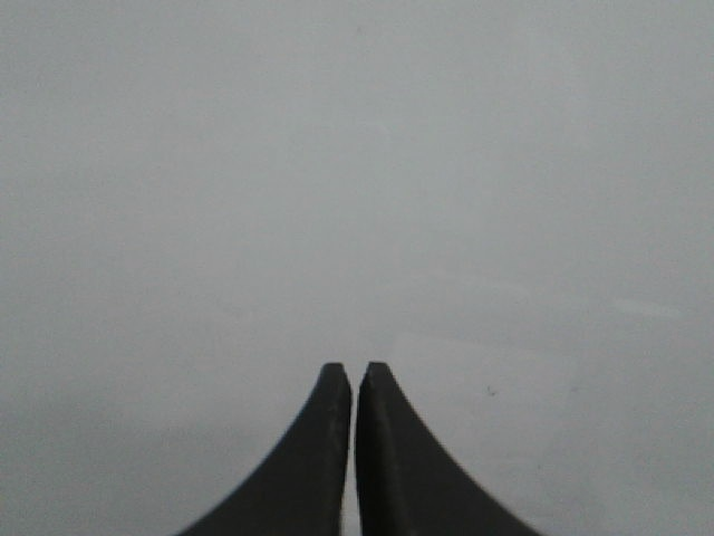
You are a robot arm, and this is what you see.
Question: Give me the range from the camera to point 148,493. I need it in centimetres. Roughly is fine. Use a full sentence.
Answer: In this image, the depth of point 148,493 is roughly 22 centimetres.

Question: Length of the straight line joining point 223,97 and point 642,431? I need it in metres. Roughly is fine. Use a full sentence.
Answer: A straight line from point 223,97 to point 642,431 would be 0.21 metres long.

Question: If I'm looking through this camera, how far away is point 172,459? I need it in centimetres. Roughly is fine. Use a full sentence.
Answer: Measured from the camera, point 172,459 is 22 centimetres away.

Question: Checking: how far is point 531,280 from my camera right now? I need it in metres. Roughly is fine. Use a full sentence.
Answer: From the lens, point 531,280 is about 0.22 metres away.

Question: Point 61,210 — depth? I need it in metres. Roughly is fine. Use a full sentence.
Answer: Measured from the camera, point 61,210 is 0.21 metres away.

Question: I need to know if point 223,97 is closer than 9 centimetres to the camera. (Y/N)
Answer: N

